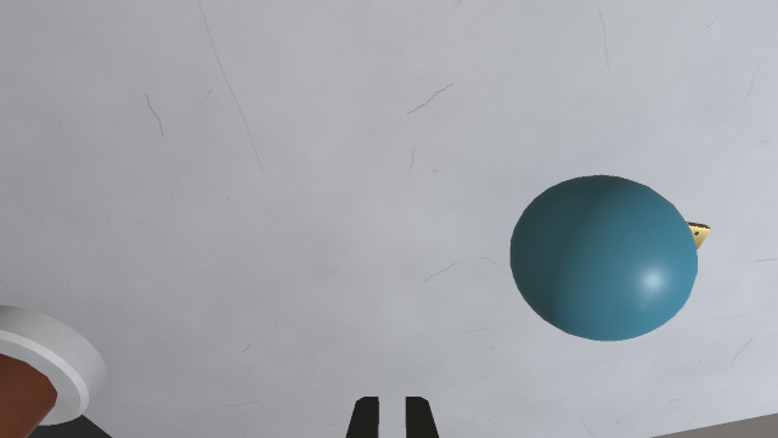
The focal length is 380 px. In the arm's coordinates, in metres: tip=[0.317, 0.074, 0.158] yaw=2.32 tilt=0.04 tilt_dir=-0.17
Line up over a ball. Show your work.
Ball: at (603, 258)
Going straight down, the gripper lands at: (397, 227)
Offset right in the image ≈ 0.070 m
Offset up in the image ≈ 0.025 m, after correcting for the viewing angle (in raw pixels, the point is below the landing spot)
Image right, in the arm's axes = (cos(yaw), sin(yaw)) = (cos(2.32), sin(2.32)) = (-0.681, 0.732)
Image up, in the arm's axes = (-sin(yaw), cos(yaw)) = (-0.732, -0.681)
Move = offset right · image right + offset up · image up = 0.070 · (-0.681, 0.732) + 0.025 · (-0.732, -0.681) = (-0.066, 0.034) m
Goal = tip + move = (0.317, 0.074) + (-0.066, 0.034) = (0.251, 0.108) m
Length of the move = √((-0.066)² + 0.034²) = 0.074 m
Lined up before moving (within 0.02 m)? 0.074 ≥ 0.02, so no
